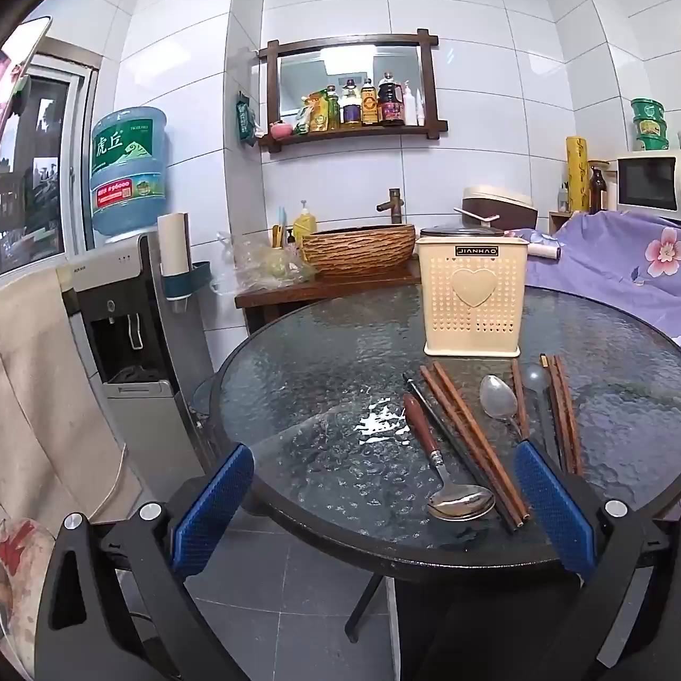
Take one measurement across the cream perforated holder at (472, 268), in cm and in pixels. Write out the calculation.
Actual span ~ 13.1 cm
Edges: (422, 290), (524, 293)
Span in the image = sqrt((524 - 422)**2 + (293 - 290)**2) = 102 px
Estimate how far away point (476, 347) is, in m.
0.427
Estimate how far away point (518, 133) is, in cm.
114.9
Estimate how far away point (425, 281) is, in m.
0.405
